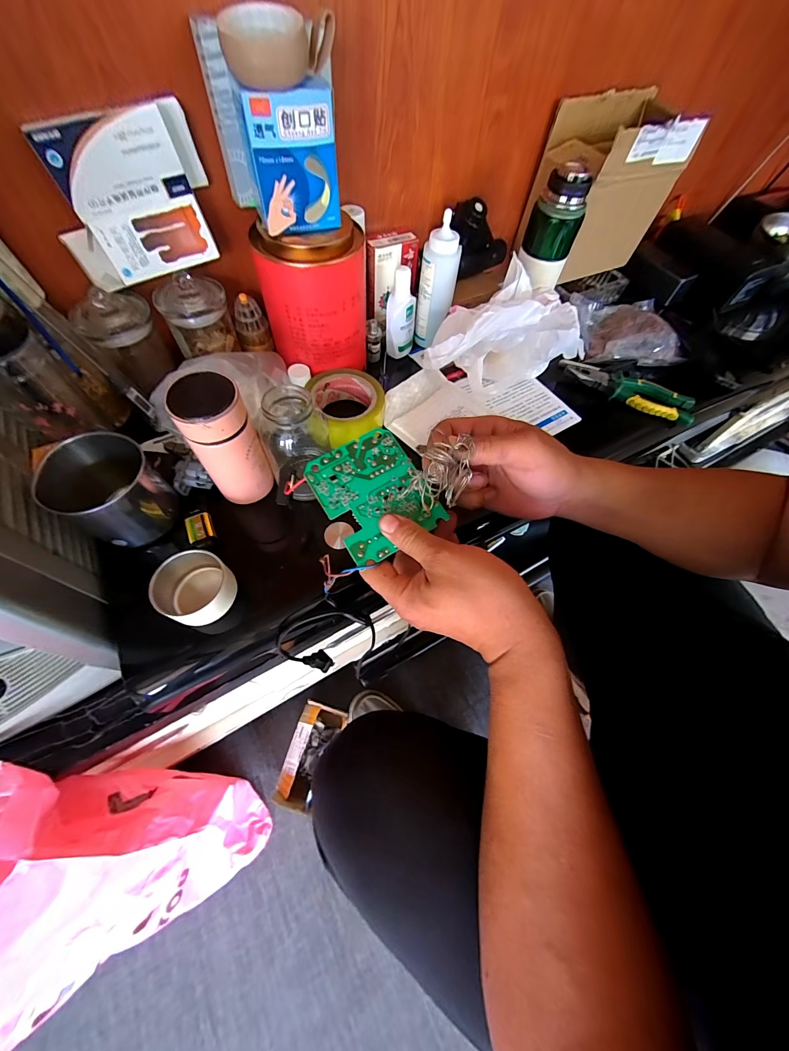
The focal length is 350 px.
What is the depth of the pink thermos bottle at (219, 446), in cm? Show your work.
Edge pixels: (187, 373), (263, 499)
Physical size ≈ 15.3 cm
Apparent size = √((263 − 187)² + (499 − 373)²) = 147 px
Distance from the camera = focal length × physical size ÷ apparent size = 350 × 15.3 ÷ 147 = 36.4 cm
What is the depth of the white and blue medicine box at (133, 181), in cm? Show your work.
Edge pixels: (93, 111), (147, 282)
Physical size ≈ 17.7 cm
Apparent size = √((147 − 93)² + (282 − 111)²) = 179 px
Distance from the camera = focal length × physical size ÷ apparent size = 350 × 17.7 ÷ 179 = 34.6 cm
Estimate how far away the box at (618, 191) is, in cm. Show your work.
Edge pixels: (663, 106), (561, 282)
Physical size ≈ 31.8 cm
Apparent size = √((663 − 561)² + (282 − 106)²) = 203 px
Distance from the camera = focal length × physical size ÷ apparent size = 350 × 31.8 ÷ 203 = 54.8 cm
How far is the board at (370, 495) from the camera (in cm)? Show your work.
Edge pixels: (330, 451), (393, 556)
Physical size ≈ 9.9 cm
Apparent size = √((393 − 330)² + (556 − 451)²) = 122 px
Distance from the camera = focal length × physical size ÷ apparent size = 350 × 9.9 ÷ 122 = 28.4 cm
